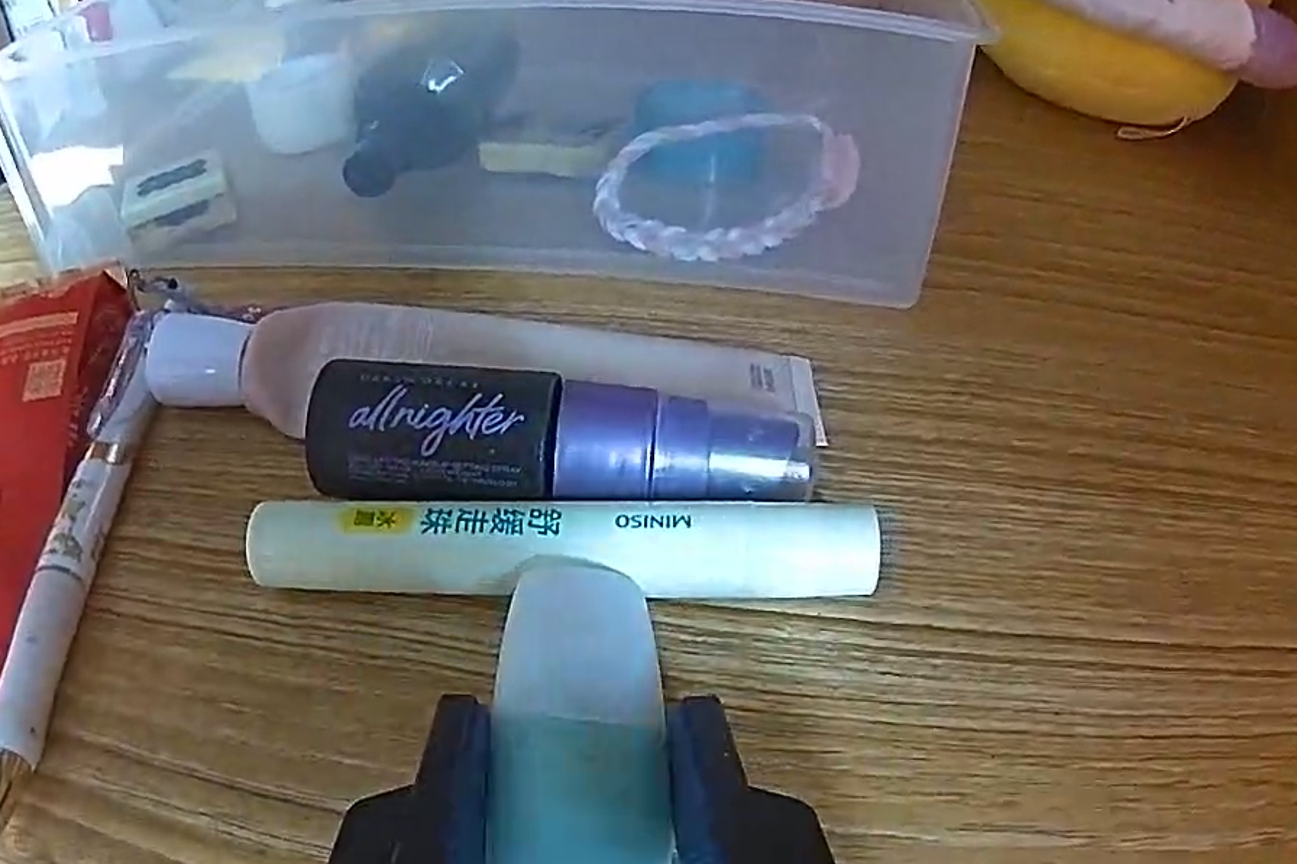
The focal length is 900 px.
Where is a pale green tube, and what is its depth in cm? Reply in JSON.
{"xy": [559, 546], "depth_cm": 14.1}
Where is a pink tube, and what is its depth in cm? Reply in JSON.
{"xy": [530, 343], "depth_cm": 18.3}
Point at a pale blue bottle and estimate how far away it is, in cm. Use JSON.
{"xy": [581, 850], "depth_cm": 10.1}
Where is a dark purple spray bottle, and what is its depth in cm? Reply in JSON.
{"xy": [530, 430], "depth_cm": 14.7}
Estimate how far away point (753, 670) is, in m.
0.140
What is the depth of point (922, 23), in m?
0.146
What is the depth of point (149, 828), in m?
0.125
